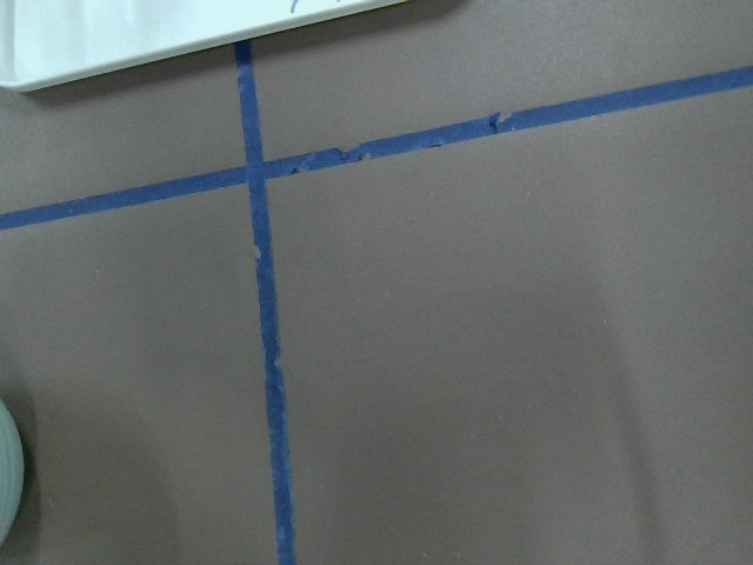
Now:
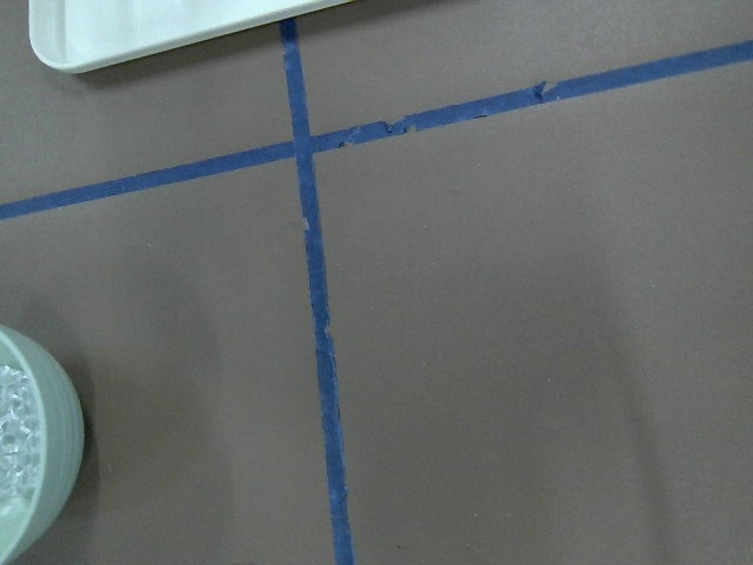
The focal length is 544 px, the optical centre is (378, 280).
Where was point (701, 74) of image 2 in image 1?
[655, 108]
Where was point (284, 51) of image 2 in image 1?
[238, 73]
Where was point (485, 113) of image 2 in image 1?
[440, 142]
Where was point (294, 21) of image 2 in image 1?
[249, 43]
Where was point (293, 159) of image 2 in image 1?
[245, 185]
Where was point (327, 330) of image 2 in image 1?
[278, 362]
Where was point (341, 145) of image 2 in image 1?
[295, 171]
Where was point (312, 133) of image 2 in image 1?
[265, 159]
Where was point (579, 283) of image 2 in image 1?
[532, 317]
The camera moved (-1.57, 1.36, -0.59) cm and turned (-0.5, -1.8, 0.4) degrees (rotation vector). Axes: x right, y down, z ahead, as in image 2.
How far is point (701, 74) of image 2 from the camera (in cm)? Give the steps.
Match in image 1: (655, 108)
Lens distortion: small
With the camera's turn undone = (655, 108) rotated by (0.5, 1.8, -0.4) degrees = (676, 98)
Shift in x = 676 - 701 = -25 px
Pixels from centre = 676 - 378 = 298 px
Depth = (focal length · move right - pixels from centre · move ahead) / shift = (544 · (-1.57) - 298 · (-0.59)) / (-25) = (-854.08 - (-175.82)) / (-25) = -678.26 / (-25) = 27.1 cm
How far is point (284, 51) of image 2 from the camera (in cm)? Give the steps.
Match in image 1: (238, 73)
Lens distortion: small
With the camera's turn undone = (238, 73) rotated by (0.5, 1.8, -0.4) degrees = (254, 70)
Shift in x = 254 - 284 = -30 px
Pixels from centre = 254 - 378 = -124 px
Depth = (focal length · move right - pixels from centre · move ahead) / shift = (544 · (-1.57) - (-124) · (-0.59)) / (-30) = (-854.08 - 73.16) / (-30) = -927.24 / (-30) = 30.9 cm
